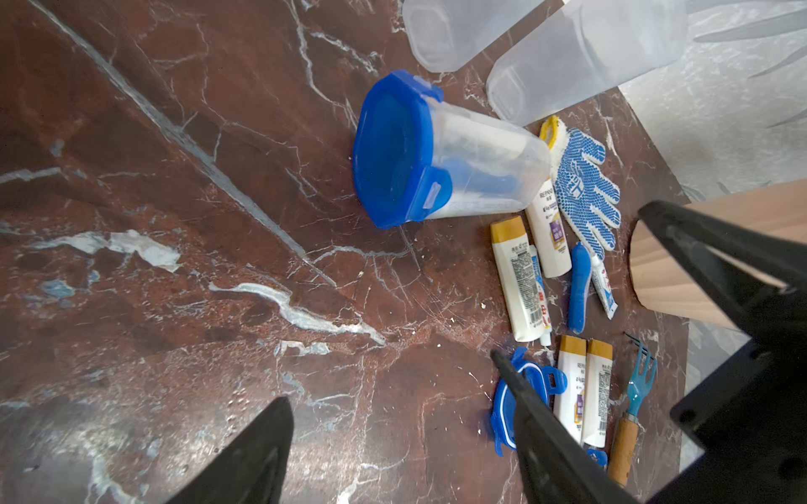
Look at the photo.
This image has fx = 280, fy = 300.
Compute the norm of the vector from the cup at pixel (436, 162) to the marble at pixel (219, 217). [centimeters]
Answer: Taking depth into account, the cup and the marble are 13.4 centimeters apart.
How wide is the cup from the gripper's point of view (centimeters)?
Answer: The breadth of the cup is about 7.8 centimeters.
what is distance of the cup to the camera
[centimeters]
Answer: In camera coordinates, the cup has a depth of 15.9 centimeters.
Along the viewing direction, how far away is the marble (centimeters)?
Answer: The distance between the camera and the marble comes out to 17.3 centimeters.
